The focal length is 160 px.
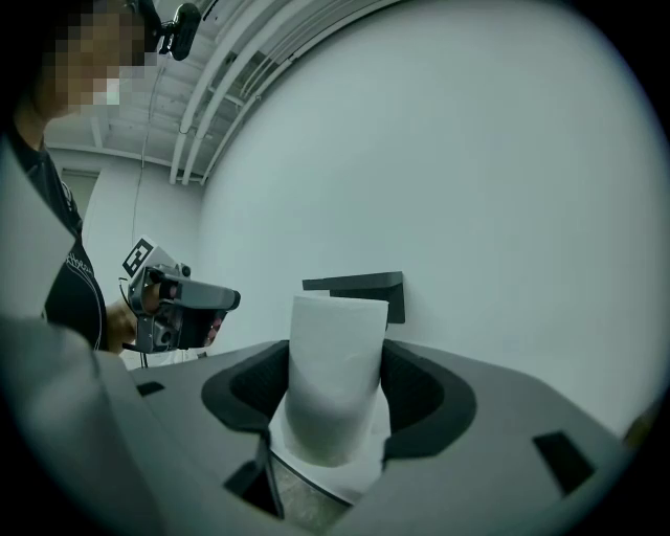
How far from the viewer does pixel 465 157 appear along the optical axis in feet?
0.69

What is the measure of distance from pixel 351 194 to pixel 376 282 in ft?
0.77

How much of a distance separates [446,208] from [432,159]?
0.11 meters

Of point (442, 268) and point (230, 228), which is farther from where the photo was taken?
point (230, 228)

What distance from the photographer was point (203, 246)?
1.37 meters

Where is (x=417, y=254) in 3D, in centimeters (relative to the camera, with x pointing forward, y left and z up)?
(26.3, -14.5, 1.9)

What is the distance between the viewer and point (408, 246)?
0.27m

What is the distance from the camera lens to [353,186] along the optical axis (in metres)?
0.35

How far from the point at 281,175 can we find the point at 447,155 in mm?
551

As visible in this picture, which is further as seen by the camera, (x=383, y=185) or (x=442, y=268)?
(x=383, y=185)

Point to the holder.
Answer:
(361,288)

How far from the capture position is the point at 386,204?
303mm

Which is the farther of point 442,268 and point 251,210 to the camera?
point 251,210

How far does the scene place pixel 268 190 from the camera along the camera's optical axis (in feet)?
1.96

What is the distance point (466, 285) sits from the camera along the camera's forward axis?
0.21m

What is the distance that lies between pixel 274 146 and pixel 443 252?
81.8 cm

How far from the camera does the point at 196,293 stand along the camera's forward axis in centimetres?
14.3

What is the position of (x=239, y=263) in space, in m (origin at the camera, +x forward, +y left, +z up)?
(0.717, 0.480, 0.010)

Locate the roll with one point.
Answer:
(332,372)
